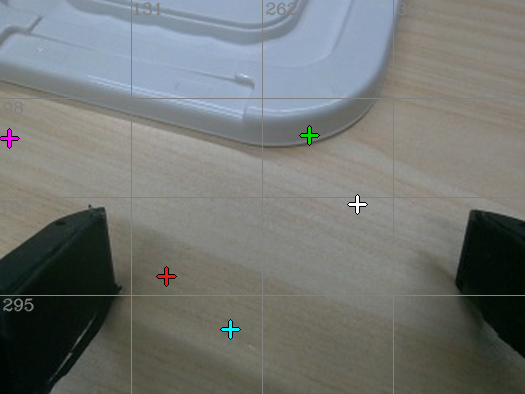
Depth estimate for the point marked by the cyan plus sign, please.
About 91 millimeters.
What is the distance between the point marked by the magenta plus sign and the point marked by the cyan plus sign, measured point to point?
About 98 millimeters.
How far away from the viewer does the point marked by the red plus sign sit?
About 97 millimeters.
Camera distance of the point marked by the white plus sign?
About 108 millimeters.
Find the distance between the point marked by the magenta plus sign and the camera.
About 117 millimeters.
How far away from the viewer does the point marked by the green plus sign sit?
About 115 millimeters.
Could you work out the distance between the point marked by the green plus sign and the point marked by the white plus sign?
About 26 millimeters.
